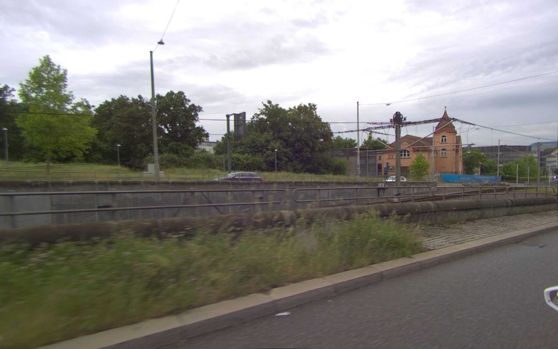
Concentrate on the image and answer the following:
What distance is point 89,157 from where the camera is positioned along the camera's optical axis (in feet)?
131

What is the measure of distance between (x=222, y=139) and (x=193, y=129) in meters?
13.7

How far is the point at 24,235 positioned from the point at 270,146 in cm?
3954

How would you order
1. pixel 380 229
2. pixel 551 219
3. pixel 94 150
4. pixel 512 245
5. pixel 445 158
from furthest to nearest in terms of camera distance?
pixel 445 158
pixel 94 150
pixel 551 219
pixel 512 245
pixel 380 229

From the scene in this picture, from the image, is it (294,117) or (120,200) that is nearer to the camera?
(120,200)

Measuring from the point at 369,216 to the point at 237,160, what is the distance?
138ft

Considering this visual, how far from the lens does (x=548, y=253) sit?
569 centimetres

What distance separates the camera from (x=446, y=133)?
260 ft

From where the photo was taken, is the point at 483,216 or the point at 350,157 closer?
the point at 483,216

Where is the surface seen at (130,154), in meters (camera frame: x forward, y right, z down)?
(47.04, -24.73, -3.54)

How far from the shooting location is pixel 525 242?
21.8ft

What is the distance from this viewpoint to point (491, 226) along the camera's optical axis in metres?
7.62

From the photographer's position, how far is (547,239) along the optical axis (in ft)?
22.7

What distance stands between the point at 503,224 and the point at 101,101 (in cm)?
5708

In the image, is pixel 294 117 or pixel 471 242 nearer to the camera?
pixel 471 242

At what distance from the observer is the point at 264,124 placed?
5752cm

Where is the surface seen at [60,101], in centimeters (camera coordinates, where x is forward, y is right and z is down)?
(2440, -1884, -614)

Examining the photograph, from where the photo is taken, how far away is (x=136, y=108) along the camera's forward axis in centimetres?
4561

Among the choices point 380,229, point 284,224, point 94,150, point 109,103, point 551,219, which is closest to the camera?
point 284,224

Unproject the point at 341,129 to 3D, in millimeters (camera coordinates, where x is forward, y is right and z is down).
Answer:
(22440, 4740, -3564)

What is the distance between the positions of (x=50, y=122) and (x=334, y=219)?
26.7 m

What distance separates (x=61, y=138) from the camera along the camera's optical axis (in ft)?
76.8

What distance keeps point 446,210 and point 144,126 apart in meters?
45.2
